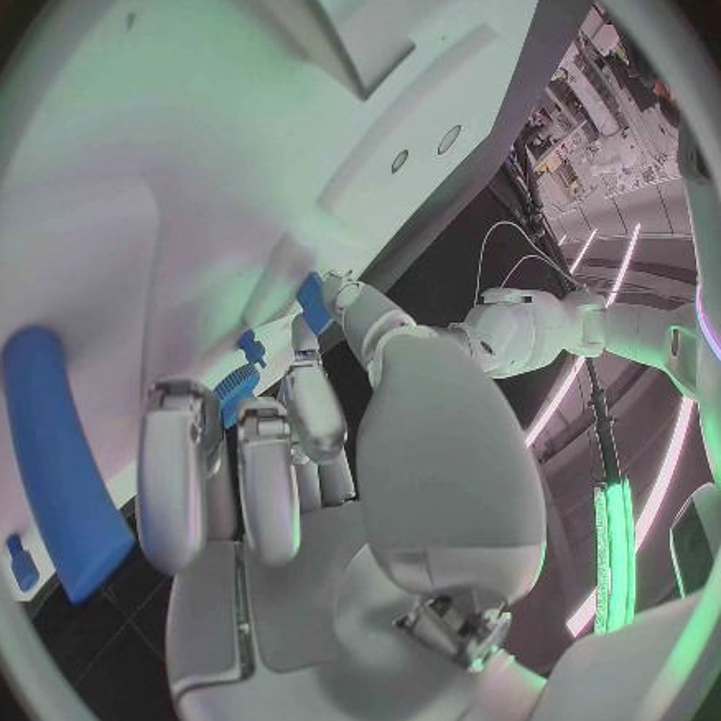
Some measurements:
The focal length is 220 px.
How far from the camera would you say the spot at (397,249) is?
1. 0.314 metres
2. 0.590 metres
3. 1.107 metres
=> 1
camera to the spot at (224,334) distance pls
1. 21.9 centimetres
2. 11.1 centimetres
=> 2
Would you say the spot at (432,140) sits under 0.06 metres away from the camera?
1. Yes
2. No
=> 2
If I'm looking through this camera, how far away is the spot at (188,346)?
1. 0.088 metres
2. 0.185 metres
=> 1
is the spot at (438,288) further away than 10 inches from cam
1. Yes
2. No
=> 1
